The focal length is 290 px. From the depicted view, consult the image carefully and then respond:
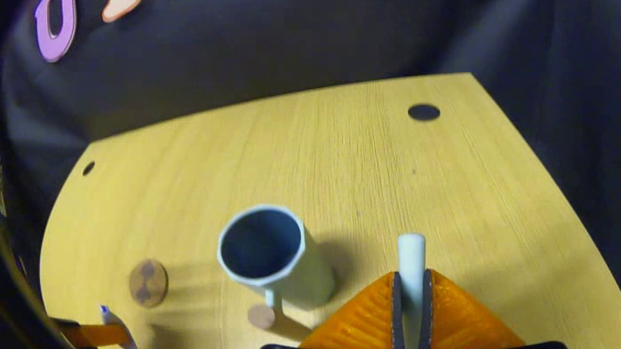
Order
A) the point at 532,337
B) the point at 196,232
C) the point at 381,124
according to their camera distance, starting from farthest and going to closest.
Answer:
the point at 381,124 → the point at 196,232 → the point at 532,337

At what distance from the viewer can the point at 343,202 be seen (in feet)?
1.15

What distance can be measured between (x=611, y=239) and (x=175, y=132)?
1121mm

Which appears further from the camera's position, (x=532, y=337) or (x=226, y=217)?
(x=226, y=217)

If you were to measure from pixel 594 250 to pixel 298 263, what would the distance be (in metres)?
0.31

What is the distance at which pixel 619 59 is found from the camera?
0.25 metres

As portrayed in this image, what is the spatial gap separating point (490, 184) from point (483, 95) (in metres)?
0.26

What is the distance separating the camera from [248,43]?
524 millimetres

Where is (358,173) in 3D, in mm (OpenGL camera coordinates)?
(64, 1, -377)

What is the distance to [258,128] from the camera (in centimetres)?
53.4

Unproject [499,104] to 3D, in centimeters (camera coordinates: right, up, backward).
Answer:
(47.4, 20.8, -58.8)

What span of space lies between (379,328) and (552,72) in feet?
2.54

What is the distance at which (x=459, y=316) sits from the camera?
0.292 ft

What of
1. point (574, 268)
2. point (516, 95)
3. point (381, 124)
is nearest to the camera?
point (574, 268)

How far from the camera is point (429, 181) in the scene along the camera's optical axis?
33.3 cm

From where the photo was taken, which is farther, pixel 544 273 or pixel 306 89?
pixel 306 89

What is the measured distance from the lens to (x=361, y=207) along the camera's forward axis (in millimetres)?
336

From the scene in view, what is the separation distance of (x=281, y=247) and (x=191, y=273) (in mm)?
152

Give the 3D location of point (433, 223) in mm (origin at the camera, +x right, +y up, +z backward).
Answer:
(132, -64, -288)

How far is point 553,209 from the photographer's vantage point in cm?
24.1

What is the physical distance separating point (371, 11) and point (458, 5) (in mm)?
188

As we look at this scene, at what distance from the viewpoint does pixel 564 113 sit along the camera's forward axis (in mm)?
482

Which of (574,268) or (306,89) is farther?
(306,89)
